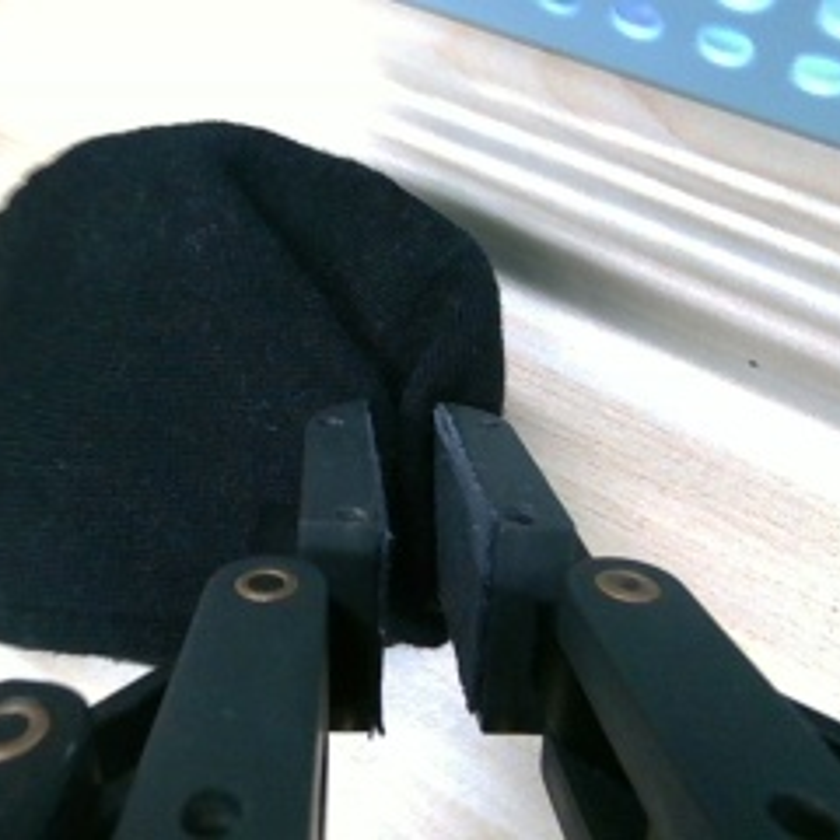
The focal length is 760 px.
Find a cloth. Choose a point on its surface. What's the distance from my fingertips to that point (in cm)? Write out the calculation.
Where the fingertips would meet: at (394, 463), depth ≈ 11.2 cm
Cloth: at (225, 288), depth ≈ 11.5 cm
Ahead = object depth - fingertip depth = 11.5 - 11.2 = 0.3 cm
Right of the fingertips ≈ -2.5 cm
Down from the fingertips ≈ -2.6 cm
Total distance = √(ahead² + right² + down²) = √(0.3² + (-2.5)² + (-2.6)²) = 3.6 cm
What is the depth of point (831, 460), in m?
0.130
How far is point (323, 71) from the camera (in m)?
0.169
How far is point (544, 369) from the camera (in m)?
0.147
